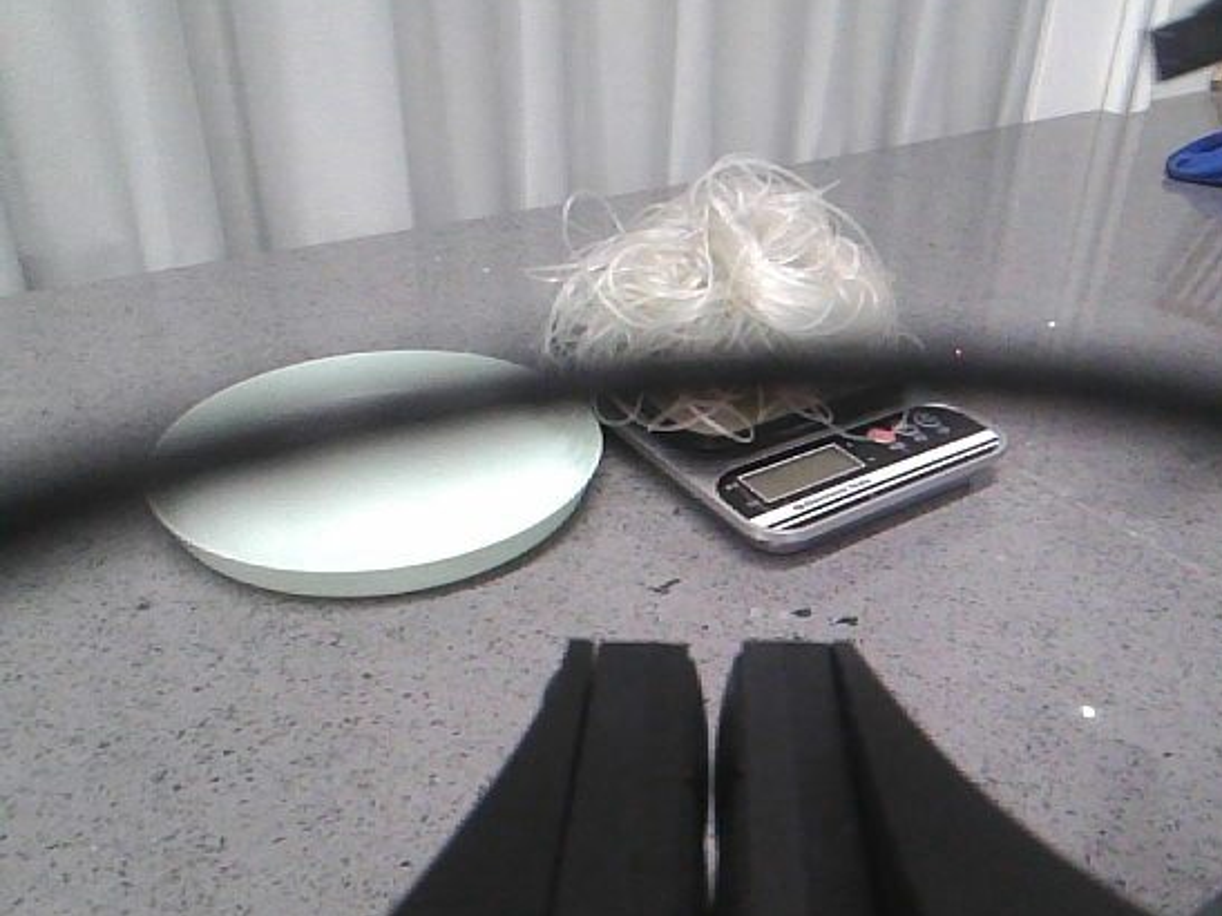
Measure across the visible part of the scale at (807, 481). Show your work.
True size ≈ 14.7 cm
Edge pixels: (684, 491), (1003, 447)
Size in pixels = √((1003 - 684)² + (491 - 447)²) = 322 px
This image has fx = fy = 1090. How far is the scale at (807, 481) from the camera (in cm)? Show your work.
Depth = focal length · true size / size in pixels = 1090 · 14.7 / 322 = 49.8 cm
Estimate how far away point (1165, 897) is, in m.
0.312
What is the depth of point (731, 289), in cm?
46.3
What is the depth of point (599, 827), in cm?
8.4
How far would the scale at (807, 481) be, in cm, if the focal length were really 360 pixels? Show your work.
Depth = focal length · true size / size in pixels = 360 · 14.7 / 322 = 16.4 cm
